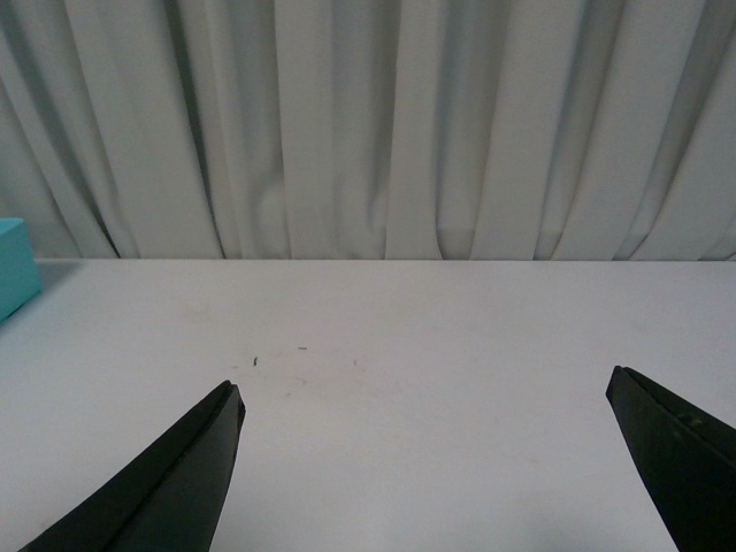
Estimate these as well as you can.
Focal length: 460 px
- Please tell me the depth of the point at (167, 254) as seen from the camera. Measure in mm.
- 658 millimeters
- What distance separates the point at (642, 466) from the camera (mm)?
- 89 millimeters
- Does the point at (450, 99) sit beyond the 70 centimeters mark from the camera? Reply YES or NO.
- NO
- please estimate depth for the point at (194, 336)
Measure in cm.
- 54.9 centimeters
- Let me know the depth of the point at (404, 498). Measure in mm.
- 360 millimeters
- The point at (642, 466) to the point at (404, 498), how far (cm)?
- 30.5 centimeters
